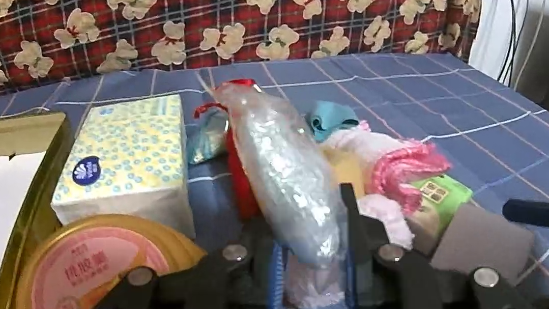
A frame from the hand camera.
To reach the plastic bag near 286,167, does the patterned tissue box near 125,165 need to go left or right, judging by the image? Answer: right
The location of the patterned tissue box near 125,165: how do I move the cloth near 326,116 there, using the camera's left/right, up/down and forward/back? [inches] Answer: left by 5.0 inches, down by 1.2 inches, back by 2.7 inches
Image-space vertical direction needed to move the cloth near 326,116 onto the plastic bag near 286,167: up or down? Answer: down
